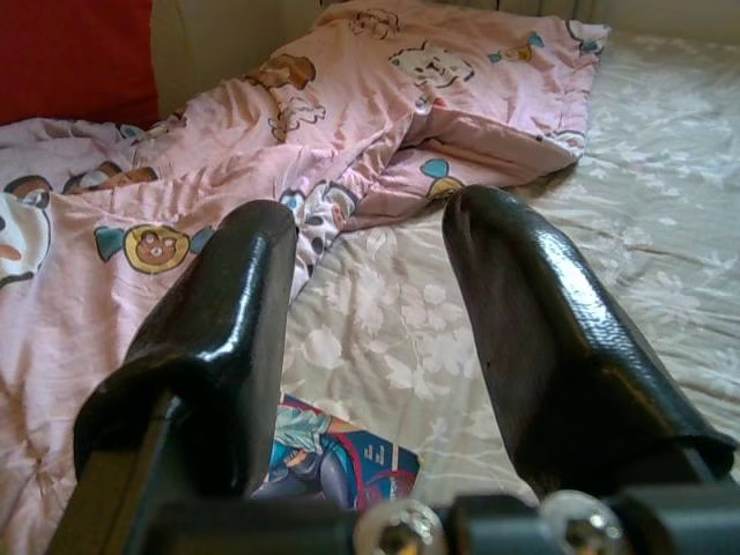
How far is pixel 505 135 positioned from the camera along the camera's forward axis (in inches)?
27.60

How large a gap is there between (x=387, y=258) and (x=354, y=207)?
8.3 cm

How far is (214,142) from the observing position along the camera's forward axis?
750mm

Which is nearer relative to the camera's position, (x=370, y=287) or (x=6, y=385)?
(x=6, y=385)

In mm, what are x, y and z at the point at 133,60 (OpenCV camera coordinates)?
(-413, -373, 805)

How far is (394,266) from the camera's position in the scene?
0.596 meters

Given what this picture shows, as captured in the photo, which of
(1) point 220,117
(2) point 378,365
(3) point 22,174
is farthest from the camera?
(1) point 220,117

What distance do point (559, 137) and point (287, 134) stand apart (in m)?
0.466

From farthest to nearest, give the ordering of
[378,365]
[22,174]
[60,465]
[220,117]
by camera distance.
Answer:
1. [220,117]
2. [22,174]
3. [378,365]
4. [60,465]

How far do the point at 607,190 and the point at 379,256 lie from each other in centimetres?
39.8

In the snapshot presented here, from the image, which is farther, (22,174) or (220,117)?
(220,117)

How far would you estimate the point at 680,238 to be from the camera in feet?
2.137

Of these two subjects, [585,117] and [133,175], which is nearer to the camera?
[133,175]

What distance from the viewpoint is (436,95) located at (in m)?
0.890

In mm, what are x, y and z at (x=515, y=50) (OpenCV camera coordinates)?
(330, -510, 1051)

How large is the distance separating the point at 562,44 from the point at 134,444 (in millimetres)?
1208

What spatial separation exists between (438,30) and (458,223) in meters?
1.189

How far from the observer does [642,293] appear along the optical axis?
0.576 meters

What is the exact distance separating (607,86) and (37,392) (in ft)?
3.638

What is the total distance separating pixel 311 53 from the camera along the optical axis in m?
1.021

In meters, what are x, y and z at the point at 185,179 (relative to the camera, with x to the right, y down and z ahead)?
(-0.253, -0.130, 0.634)

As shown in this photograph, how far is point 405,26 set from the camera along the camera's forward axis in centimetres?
113.1

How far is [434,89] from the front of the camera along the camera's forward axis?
91.3cm
